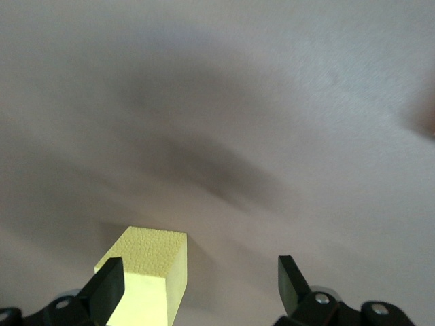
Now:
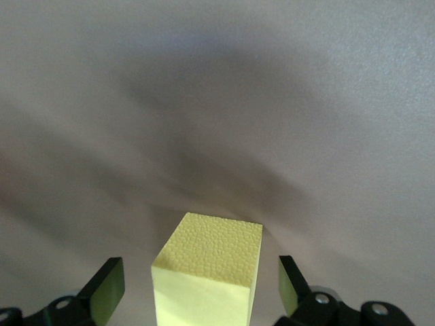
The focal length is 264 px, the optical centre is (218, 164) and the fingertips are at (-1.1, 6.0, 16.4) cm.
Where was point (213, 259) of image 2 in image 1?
[143, 259]
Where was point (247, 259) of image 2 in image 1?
[167, 258]
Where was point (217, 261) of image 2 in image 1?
[145, 261]
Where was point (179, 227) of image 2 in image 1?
[120, 238]
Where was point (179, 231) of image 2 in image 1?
[120, 241]
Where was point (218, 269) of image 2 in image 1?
[145, 267]
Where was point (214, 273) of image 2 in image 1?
[141, 270]
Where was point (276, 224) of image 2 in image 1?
[198, 232]
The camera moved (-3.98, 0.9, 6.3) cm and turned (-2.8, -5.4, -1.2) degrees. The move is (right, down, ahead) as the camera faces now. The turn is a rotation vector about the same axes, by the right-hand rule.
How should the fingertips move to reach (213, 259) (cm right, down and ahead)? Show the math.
In image 1: (143, 259)
Lens distortion: small
With the camera's turn undone = (143, 259) rotated by (2.8, 5.4, 1.2) degrees = (168, 241)
Disparity in x = 168 − 213 = -45 px
Pixels from centre = 168 − 218 = -50 px
Depth = (focal length × move right − pixels from centre × move ahead) ÷ disparity = (264 × (-3.98) − (-50) × 6.3) ÷ (-45) = (-1050.72 − (-315)) ÷ (-45) = -735.72 ÷ (-45) = 16.3 cm
Right of the camera = (x − centre x) × depth ÷ focal length = (213 − 218) × 16.3 ÷ 264 = -0.3 cm
Down from the camera = (y − centre y) × depth ÷ focal length = (259 − 164) × 16.3 ÷ 264 = 5.9 cm
From the fingertips = (right, down, depth) − fingertips = (-0.3, 5.9, 16.3) − (-1.1, 6.0, 16.4) = (0.8, -0.1, -0.1) cm
If I closed now, would that point be between the fingertips? yes
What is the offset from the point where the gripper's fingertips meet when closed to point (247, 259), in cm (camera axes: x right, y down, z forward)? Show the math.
In image 1: (167, 258)
Lens distortion: small
With the camera's turn undone = (167, 258) rotated by (2.8, 5.4, 1.2) degrees = (191, 242)
Disparity in x = 191 − 247 = -56 px
Pixels from centre = 191 − 218 = -27 px
Depth = (focal length × move right − pixels from centre × move ahead) ÷ disparity = (264 × (-3.98) − (-27) × 6.3) ÷ (-56) = (-1050.72 − (-170.1)) ÷ (-56) = -880.62 ÷ (-56) = 15.7 cm
Right of the camera = (x − centre x) × depth ÷ focal length = (247 − 218) × 15.7 ÷ 264 = 1.7 cm
Down from the camera = (y − centre y) × depth ÷ focal length = (259 − 164) × 15.7 ÷ 264 = 5.6 cm
From the fingertips = (right, down, depth) − fingertips = (1.7, 5.6, 15.7) − (-1.1, 6.0, 16.4) = (2.8, -0.4, -0.7) cm
If I closed now, would that point be between the fingertips? maybe
